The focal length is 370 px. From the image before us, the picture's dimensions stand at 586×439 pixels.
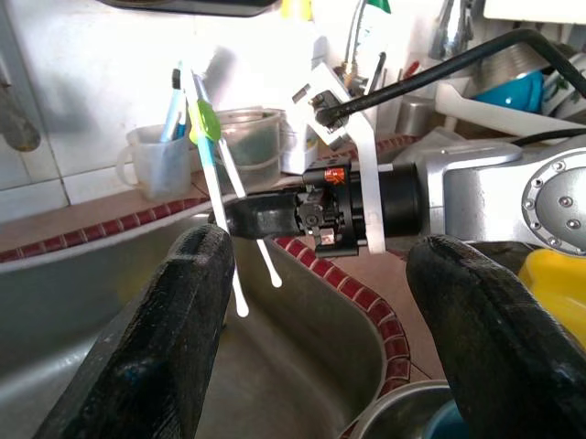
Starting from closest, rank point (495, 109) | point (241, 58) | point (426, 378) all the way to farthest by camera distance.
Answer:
point (426, 378) → point (241, 58) → point (495, 109)

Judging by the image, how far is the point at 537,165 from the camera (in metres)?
0.181

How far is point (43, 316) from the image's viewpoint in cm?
38.6

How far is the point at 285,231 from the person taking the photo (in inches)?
8.91

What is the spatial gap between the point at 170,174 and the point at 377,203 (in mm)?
314

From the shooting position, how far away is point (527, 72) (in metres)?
0.678

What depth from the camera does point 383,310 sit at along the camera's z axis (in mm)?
318

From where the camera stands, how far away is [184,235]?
0.094 metres

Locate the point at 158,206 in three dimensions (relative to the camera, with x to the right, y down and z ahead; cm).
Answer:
(-16.6, -1.4, 44.8)

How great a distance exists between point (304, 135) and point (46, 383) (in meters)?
0.428

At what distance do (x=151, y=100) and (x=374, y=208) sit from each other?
1.198 feet

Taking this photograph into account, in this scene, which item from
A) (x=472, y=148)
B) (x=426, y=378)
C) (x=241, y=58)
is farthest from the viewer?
(x=241, y=58)

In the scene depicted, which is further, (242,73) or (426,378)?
(242,73)

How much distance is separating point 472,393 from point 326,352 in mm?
335

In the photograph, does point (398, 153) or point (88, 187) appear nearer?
point (88, 187)

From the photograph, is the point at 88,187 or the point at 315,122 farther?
the point at 88,187

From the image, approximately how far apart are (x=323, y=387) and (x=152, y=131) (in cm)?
36.7

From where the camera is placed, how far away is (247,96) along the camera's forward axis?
21.14 inches

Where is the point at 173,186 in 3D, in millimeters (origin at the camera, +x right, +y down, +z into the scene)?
(-149, -39, 451)

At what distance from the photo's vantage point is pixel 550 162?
0.177 m

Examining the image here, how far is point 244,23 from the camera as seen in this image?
0.493 meters

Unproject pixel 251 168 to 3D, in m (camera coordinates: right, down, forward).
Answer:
(-0.053, -0.060, 0.449)

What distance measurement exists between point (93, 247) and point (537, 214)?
1.284 ft
